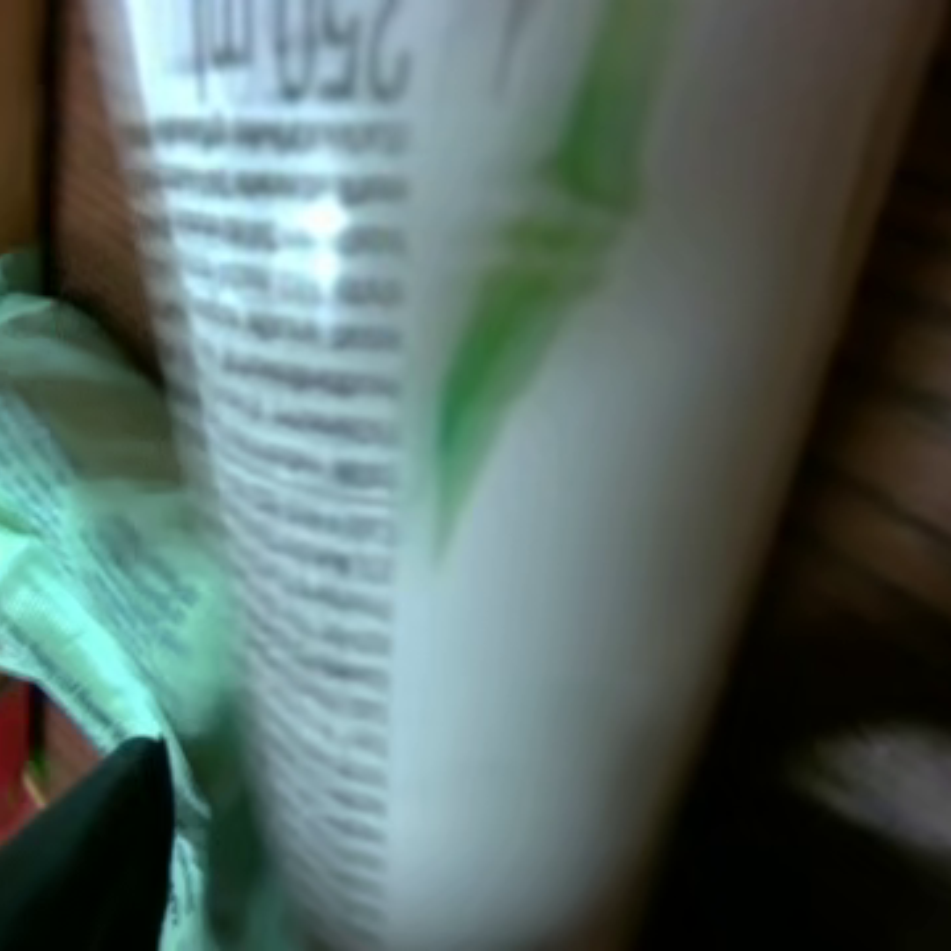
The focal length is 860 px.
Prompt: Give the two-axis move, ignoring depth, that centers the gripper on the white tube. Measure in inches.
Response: Right by 0.3 inches; up by 2.5 inches

